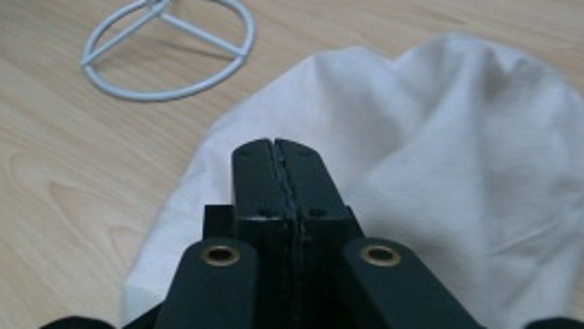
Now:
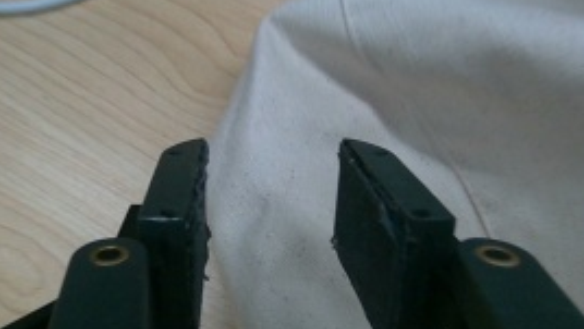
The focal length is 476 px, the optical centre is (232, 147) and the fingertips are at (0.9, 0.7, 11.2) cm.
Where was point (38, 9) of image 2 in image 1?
[167, 98]
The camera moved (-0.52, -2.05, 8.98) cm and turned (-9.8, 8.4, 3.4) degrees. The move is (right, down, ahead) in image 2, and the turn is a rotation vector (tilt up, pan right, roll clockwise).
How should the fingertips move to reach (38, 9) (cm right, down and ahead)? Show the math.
In image 1: (167, 98)
Lens distortion: small
Without the rotation = (167, 98) rotated by (9.8, -8.4, -3.4) degrees = (85, 17)
Shift in x = 85 - 38 = 47 px
Pixels from centre = 85 - 232 = -147 px
Depth = (focal length · move right - pixels from centre · move ahead) / shift = (476 · (-0.52) - (-147) · 8.98) / 47 = (-247.52 - (-1320.06)) / 47 = 1072.54 / 47 = 22.8 cm
Right of the camera = (x - centre x) · depth / focal length = (38 - 232) · 22.8 / 476 = -9.3 cm
Down from the camera = (y - centre y) · depth / focal length = (9 - 147) · 22.8 / 476 = -6.6 cm
From the fingertips = (right, down, depth) - fingertips = (-9.3, -6.6, 22.8) - (0.9, 0.7, 11.2) = (-10.2, -7.3, 11.6) cm
Would the fingertips close on that exact spot? no
